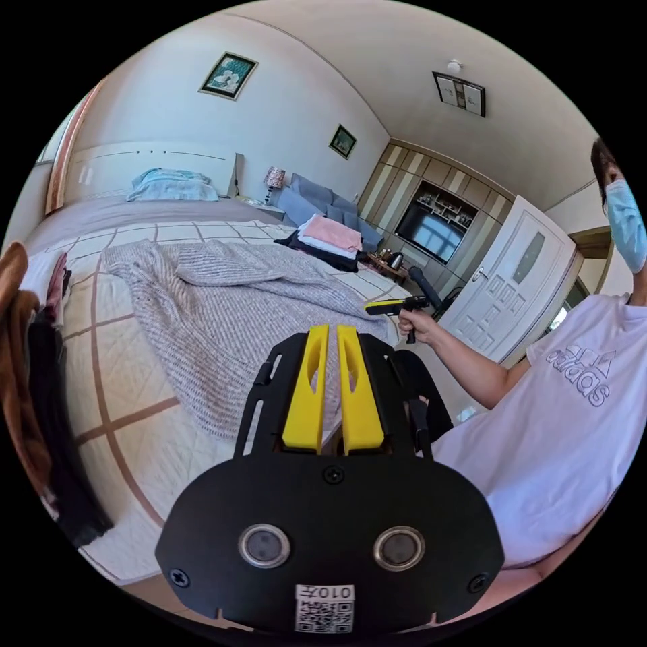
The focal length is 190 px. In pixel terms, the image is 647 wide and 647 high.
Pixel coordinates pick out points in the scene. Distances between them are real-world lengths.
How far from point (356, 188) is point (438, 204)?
1.922 meters

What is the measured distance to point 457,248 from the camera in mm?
3162

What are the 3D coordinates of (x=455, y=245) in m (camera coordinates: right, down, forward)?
(2.760, -1.805, 3.238)

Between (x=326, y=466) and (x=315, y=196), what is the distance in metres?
3.297

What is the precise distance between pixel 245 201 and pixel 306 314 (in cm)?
227.7

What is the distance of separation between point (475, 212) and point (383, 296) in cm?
414.9

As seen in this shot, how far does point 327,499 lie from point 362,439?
0.026 metres

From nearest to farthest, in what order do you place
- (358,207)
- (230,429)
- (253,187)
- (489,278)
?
1. (230,429)
2. (489,278)
3. (253,187)
4. (358,207)

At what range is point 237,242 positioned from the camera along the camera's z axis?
0.706 m

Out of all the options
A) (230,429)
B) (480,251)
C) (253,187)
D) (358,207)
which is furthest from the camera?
(358,207)

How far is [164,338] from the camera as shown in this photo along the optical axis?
207mm

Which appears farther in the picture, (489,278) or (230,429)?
(489,278)

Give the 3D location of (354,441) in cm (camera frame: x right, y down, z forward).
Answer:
(1.0, 4.1, 6.1)

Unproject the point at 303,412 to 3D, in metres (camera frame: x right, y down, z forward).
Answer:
(-0.009, 0.033, 0.071)

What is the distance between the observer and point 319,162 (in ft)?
7.867

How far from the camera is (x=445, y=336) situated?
399mm

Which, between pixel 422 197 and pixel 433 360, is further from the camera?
pixel 422 197

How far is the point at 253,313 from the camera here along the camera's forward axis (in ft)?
1.255

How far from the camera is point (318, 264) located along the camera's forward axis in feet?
2.550

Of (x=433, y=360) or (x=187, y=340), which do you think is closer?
(x=187, y=340)

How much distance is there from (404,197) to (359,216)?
1163mm

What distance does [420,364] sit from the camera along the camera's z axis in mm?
628

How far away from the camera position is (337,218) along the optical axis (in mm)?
3036
